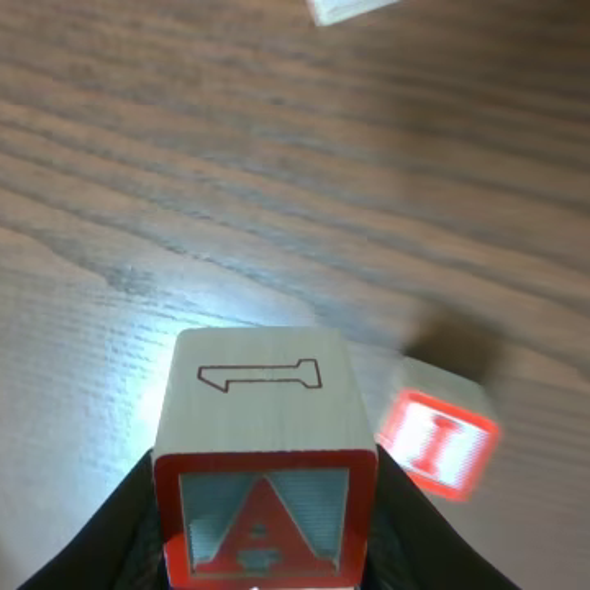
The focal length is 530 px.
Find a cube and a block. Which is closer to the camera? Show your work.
Cube: at (438, 435), depth ~ 16.1 cm
Block: at (264, 449), depth ~ 7.0 cm
Compare the depths: 7.0 < 16.1
Closer to the camera: block
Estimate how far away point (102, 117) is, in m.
0.191
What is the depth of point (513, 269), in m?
0.175
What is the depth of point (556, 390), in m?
0.181
